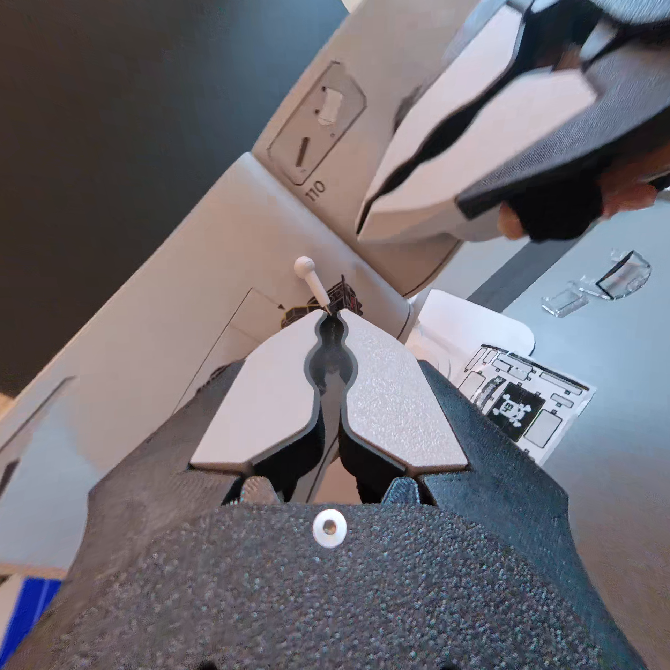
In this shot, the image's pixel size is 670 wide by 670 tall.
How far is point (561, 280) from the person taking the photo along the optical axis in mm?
312

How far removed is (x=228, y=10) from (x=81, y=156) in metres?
0.110

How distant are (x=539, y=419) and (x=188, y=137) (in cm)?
32.7

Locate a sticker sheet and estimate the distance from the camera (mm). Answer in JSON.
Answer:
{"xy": [522, 402], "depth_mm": 264}

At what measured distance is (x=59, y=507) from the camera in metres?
0.095

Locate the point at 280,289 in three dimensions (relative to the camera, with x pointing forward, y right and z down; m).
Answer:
(0.142, -0.028, -0.023)

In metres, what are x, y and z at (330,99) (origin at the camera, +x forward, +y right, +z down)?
(0.144, -0.002, -0.120)

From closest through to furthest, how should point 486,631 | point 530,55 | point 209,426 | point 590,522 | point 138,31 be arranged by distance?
point 486,631, point 209,426, point 530,55, point 138,31, point 590,522

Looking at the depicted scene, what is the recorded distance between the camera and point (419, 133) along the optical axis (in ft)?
0.386

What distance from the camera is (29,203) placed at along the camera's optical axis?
0.360 feet

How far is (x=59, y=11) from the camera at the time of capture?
0.373ft

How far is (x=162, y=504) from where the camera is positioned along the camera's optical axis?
0.181 feet

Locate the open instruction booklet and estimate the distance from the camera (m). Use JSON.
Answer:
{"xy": [203, 275], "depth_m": 0.125}

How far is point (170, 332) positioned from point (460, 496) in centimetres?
11.8

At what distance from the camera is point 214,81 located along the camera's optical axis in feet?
0.464

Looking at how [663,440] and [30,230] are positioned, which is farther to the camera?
[663,440]

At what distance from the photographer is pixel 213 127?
0.141 meters

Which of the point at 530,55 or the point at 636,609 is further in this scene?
the point at 636,609

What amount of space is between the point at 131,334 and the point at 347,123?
14.6 cm
